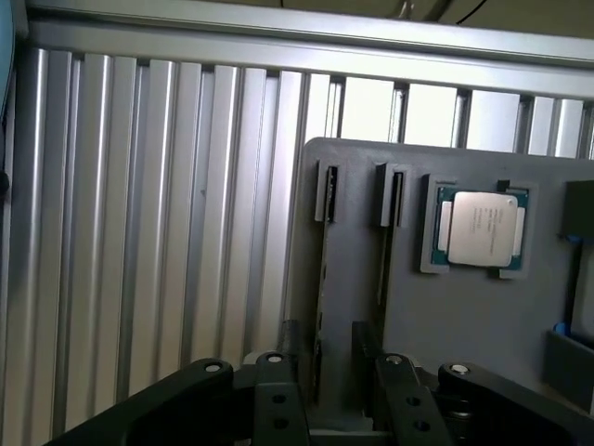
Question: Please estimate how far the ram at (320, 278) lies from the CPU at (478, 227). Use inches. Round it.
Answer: 4 inches.

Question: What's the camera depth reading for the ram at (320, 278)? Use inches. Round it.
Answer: 8 inches.

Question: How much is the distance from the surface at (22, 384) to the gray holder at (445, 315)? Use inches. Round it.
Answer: 11 inches.

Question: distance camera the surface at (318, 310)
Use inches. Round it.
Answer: 9 inches.

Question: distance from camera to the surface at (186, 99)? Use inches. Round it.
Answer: 9 inches.

